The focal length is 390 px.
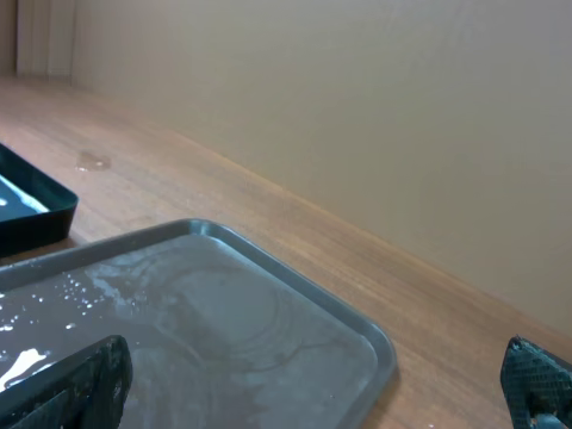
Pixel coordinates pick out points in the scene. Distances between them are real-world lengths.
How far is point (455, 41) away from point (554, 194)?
0.823 feet

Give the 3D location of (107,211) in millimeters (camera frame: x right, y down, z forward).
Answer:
(-216, -4, 490)

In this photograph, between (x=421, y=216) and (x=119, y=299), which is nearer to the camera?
(x=119, y=299)

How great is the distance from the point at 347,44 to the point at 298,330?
44.6cm

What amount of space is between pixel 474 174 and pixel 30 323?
0.54m

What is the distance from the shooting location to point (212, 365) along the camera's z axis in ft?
1.06

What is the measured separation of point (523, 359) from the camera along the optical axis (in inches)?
3.23

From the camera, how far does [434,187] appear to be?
57.8 cm

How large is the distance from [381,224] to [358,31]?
0.31 metres

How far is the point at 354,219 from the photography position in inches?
26.06

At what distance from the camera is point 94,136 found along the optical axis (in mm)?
686

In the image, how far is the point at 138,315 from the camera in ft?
1.15

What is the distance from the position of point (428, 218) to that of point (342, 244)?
0.471 feet

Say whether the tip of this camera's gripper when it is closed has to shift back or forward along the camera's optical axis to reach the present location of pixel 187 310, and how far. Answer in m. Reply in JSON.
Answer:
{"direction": "forward", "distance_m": 0.277}

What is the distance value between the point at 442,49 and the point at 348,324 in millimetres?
401

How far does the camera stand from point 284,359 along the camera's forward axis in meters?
0.35

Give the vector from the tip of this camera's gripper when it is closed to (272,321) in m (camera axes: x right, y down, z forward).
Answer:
(-0.020, 0.072, 0.294)

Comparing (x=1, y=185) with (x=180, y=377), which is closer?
(x=180, y=377)

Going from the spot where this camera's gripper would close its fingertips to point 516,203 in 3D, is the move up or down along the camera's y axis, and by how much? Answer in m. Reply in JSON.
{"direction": "up", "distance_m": 0.050}

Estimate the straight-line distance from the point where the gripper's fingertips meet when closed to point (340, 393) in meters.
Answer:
0.27

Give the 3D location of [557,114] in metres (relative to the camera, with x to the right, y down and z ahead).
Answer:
(0.352, -0.129, 0.471)

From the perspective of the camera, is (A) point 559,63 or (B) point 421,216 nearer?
(A) point 559,63

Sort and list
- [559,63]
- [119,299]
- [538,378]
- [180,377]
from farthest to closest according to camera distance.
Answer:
[559,63], [119,299], [180,377], [538,378]

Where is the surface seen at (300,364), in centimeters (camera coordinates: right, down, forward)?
(1.4, 13.5, 34.9)

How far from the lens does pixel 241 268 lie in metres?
0.45

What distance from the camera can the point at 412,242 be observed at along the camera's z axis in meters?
0.61

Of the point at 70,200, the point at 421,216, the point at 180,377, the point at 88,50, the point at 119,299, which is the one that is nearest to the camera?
the point at 180,377
